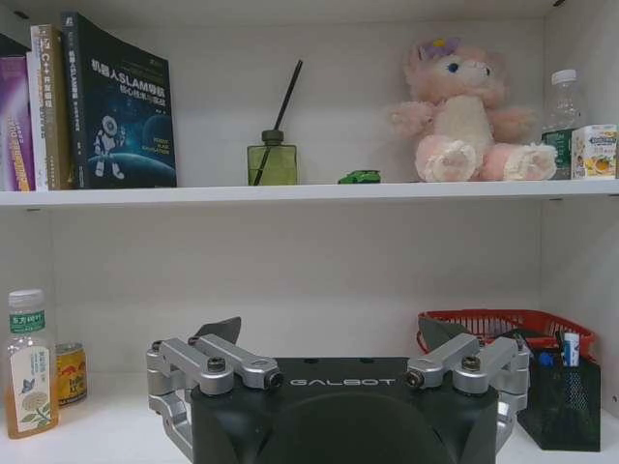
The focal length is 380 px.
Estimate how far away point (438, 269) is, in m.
0.73
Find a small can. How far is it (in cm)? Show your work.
Location: (69, 374)
Edges: (71, 343), (71, 402)
Size in the image = 402 - 343 = 59 px
Actual size ≈ 9.4 cm
Distance = focal length * actual size / size in the image = 380 * 9.4 / 59 = 60.5 cm
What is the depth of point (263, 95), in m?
0.72
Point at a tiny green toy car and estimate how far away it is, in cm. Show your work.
Location: (360, 178)
Edges: (342, 177), (380, 177)
Size in the image = 380 - 342 = 38 px
Actual size ≈ 5.5 cm
Distance = focal length * actual size / size in the image = 380 * 5.5 / 38 = 55.0 cm
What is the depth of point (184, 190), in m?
0.49
